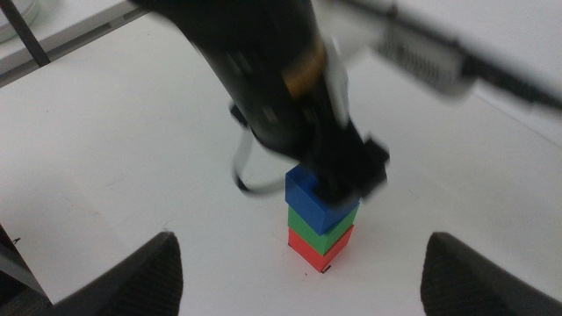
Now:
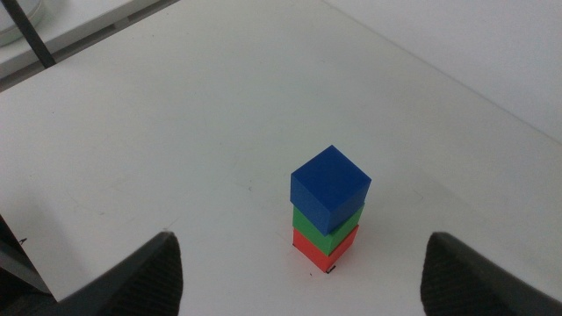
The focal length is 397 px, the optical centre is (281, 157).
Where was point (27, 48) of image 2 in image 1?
[22, 47]
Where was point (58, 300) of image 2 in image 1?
[53, 300]
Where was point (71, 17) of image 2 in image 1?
[66, 15]
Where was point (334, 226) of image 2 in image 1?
[328, 225]
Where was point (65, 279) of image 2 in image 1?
[60, 279]
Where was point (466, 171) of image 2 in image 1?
[461, 171]
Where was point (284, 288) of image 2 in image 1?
[279, 288]
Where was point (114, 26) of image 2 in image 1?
[109, 25]
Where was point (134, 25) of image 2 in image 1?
[130, 23]
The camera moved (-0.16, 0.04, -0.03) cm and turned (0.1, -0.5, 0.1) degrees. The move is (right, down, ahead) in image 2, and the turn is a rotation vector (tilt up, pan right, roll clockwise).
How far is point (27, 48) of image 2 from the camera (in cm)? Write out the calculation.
Same point in image 1: (22, 47)
Lens distortion: small
Without the rotation = (22, 47) rotated by (-0.1, 0.5, -0.1) degrees = (27, 49)
Shift in y = 49 - 48 = 1 px, too small to triangulate
Depth ≈ 63.9 cm
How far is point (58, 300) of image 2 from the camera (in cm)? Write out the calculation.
Same point in image 1: (53, 300)
Lens distortion: small
Without the rotation = (53, 300) rotated by (-0.1, 0.5, -0.1) degrees = (58, 300)
Shift in x = 58 - 58 = 0 px, too small to triangulate
Depth ≈ 43.2 cm
